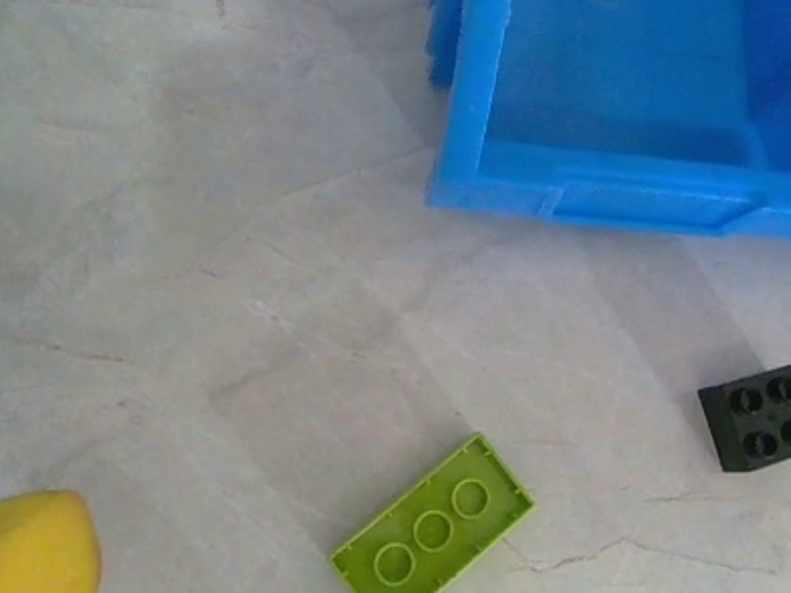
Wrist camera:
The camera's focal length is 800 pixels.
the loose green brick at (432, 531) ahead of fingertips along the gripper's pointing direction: 12cm
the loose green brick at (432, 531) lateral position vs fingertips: left 2cm
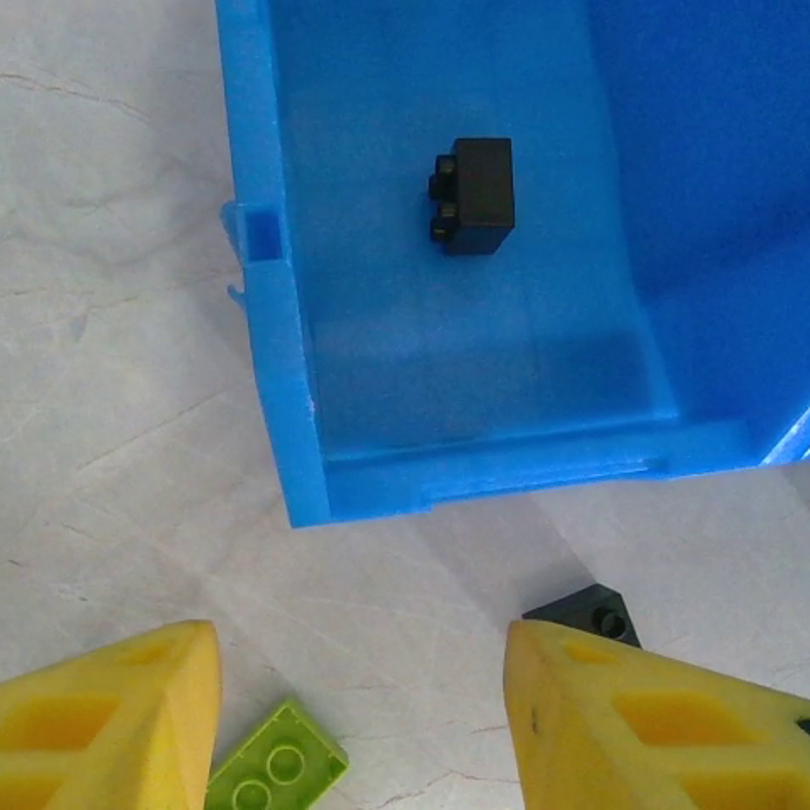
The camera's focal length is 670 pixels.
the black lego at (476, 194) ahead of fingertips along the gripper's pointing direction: 16cm
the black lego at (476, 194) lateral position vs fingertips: right 4cm
